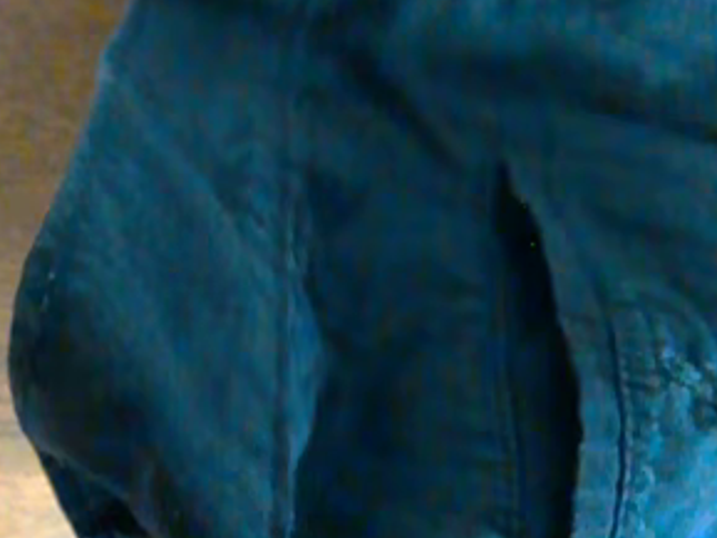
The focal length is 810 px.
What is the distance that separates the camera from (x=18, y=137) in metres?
0.247

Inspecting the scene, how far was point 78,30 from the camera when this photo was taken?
251 millimetres

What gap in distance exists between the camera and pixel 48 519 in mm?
270

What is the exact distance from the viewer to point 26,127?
247 millimetres

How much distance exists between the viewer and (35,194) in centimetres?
25.2
